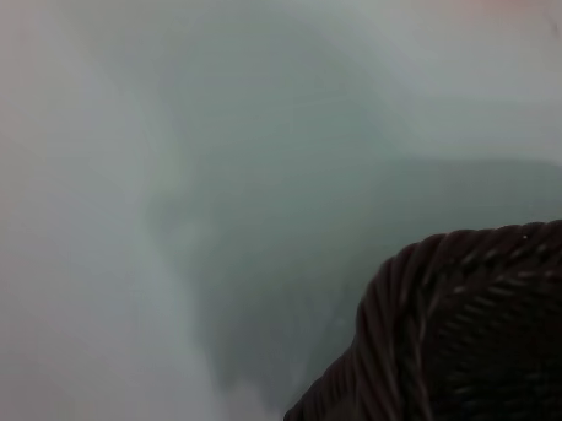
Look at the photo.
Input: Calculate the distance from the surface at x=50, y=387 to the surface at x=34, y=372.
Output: Roughly 0.7cm in a straight line.
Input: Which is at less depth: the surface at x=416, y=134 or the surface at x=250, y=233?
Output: The surface at x=250, y=233, I think.
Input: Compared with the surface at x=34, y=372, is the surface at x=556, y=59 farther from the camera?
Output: yes
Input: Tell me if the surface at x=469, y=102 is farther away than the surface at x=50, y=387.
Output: yes
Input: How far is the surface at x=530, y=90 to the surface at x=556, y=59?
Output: About 3.1cm, straight-line.
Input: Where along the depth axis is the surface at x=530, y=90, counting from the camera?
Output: It's roughly 37.4cm from the lens.
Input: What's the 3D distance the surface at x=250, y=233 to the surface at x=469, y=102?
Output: Best guess: 13.6cm.
